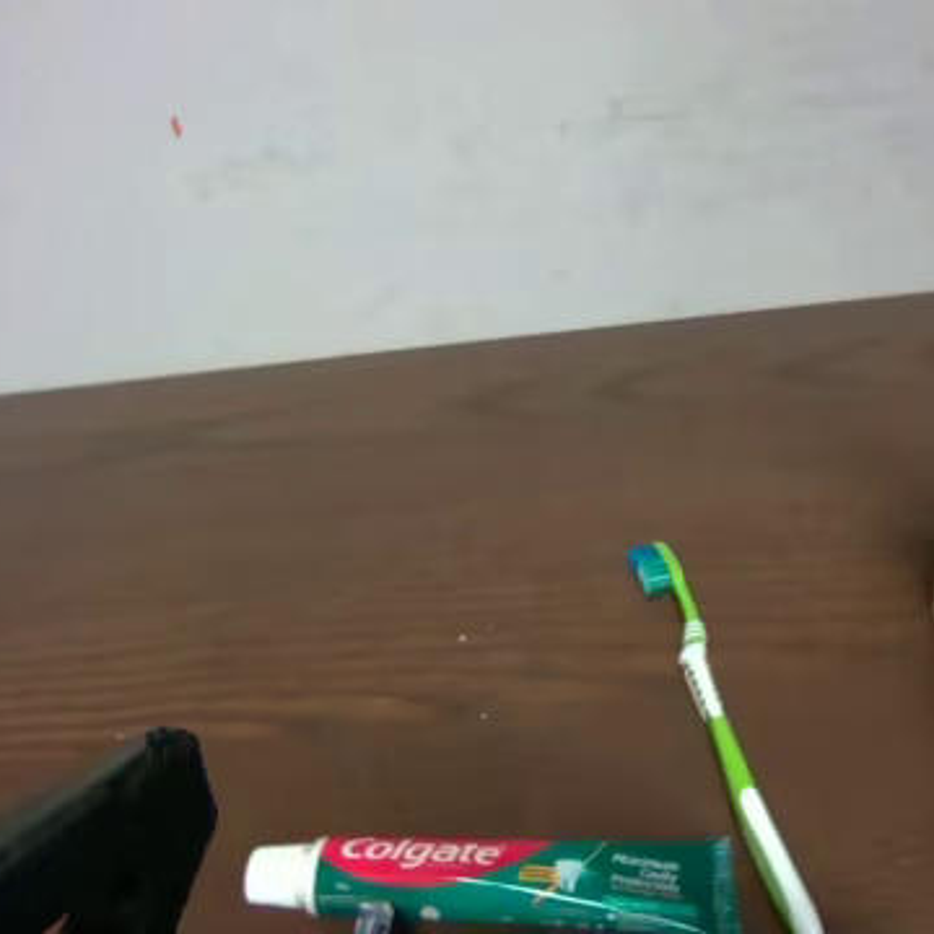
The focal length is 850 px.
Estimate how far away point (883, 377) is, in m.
0.524
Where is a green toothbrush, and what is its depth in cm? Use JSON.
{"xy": [652, 559], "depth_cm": 38.0}
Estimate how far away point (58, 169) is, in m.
0.538
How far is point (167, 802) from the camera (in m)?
0.087
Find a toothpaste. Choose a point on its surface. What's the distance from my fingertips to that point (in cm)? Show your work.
Where the fingertips would meet: at (579, 767), depth ≈ 9.5 cm
Toothpaste: at (561, 883), depth ≈ 24.4 cm
Forward = object depth - fingertip depth = 24.4 - 9.5 = 14.9 cm
Right of the fingertips ≈ -0.7 cm
Down from the fingertips ≈ 8.7 cm
Distance = √(forward² + right² + down²) = √(14.9² + (-0.7)² + 8.7²) = 17.3 cm
